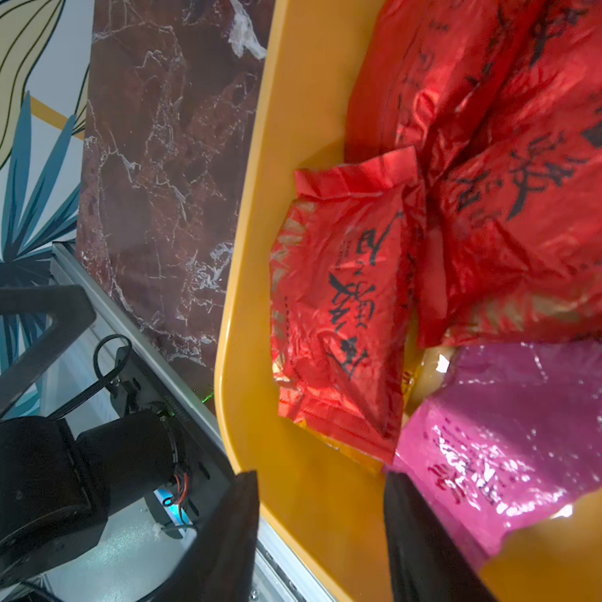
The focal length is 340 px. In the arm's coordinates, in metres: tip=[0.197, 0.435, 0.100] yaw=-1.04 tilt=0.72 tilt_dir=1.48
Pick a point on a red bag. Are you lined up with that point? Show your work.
Red bag: pixel (349, 239)
Where the gripper would land, going straight down: (368, 447)
Offset right in the image ≈ -0.007 m
Offset up in the image ≈ 0.067 m
Image right, in the arm's axes = (cos(yaw), sin(yaw)) = (cos(-1.04), sin(-1.04)) = (0.506, -0.862)
Image up, in the arm's axes = (-sin(yaw), cos(yaw)) = (0.862, 0.506)
Move = offset right · image right + offset up · image up = -0.007 · (0.506, -0.862) + 0.067 · (0.862, 0.506) = (0.054, 0.040) m
New position = tip + move = (0.197, 0.435) + (0.054, 0.040) = (0.251, 0.475) m
Distance to move = √(0.054² + 0.040²) = 0.067 m
Lined up (within 0.02 m)? 0.067 ≥ 0.02, so no
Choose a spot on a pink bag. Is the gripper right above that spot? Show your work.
Pink bag: pixel (540, 417)
Where the gripper would land, going straight down: (368, 447)
Offset right in the image ≈ 0.048 m
Offset up in the image ≈ 0.013 m
Image right, in the arm's axes = (cos(yaw), sin(yaw)) = (cos(-1.04), sin(-1.04)) = (0.506, -0.862)
Image up, in the arm's axes = (-sin(yaw), cos(yaw)) = (0.862, 0.506)
Move = offset right · image right + offset up · image up = 0.048 · (0.506, -0.862) + 0.013 · (0.862, 0.506) = (0.035, -0.035) m
New position = tip + move = (0.197, 0.435) + (0.035, -0.035) = (0.232, 0.400) m
Distance to move = √(0.035² + (-0.035)²) = 0.049 m
Lined up (within 0.02 m)? 0.049 ≥ 0.02, so no
